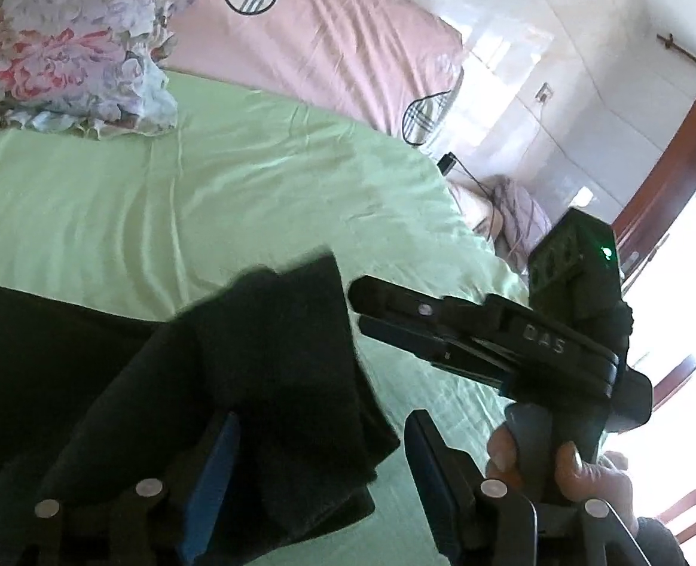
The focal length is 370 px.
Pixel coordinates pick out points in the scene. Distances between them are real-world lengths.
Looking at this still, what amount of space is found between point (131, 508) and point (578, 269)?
207 millimetres

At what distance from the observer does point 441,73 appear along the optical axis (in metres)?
0.787

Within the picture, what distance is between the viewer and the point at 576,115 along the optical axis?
1.405 m

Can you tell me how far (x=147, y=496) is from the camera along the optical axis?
6.2cm

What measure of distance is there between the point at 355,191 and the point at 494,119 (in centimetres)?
99.2

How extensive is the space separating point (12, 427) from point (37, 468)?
0.024 m

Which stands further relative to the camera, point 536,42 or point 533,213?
point 533,213

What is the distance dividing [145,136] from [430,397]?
0.437 m

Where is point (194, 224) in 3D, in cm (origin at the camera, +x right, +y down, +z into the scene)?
(-14.2, -5.7, 32.1)

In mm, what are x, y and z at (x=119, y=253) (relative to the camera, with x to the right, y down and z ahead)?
(-183, -28, 257)

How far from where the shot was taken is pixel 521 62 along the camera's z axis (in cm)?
105.6

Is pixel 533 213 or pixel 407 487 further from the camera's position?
pixel 533 213

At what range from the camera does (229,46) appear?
49.2 cm

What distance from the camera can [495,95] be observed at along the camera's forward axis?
112.3 cm

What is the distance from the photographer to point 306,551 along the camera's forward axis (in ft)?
0.517

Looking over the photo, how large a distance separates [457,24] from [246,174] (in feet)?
2.868

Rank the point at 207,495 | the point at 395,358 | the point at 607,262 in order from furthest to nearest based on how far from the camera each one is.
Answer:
the point at 395,358
the point at 607,262
the point at 207,495

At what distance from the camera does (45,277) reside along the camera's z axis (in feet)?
0.665

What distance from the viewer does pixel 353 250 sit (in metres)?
0.417

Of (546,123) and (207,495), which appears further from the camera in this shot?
(546,123)

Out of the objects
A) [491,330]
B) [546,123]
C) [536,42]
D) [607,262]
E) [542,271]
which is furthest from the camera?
[546,123]

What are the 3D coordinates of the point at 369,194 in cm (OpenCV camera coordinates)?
(3.4, -13.7, 56.0)

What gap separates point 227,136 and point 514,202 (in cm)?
134.6
